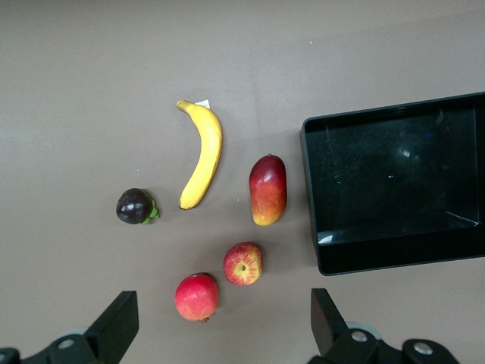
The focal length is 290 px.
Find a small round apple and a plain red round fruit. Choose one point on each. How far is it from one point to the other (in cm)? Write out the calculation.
Small round apple: pixel (243, 259), depth ≈ 49.4 cm
Plain red round fruit: pixel (195, 293), depth ≈ 50.4 cm
Gap across the image ≈ 10.3 cm
Depth gap = 50.4 − 49.4 = 1.0 cm
Distance = √(gap across the image² + depth gap²) = √(10.3² + 1.0²) = 10.3 cm
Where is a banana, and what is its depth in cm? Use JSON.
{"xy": [204, 119], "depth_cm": 49.1}
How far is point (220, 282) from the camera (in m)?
0.566
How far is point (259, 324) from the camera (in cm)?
57.6
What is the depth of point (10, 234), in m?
0.569
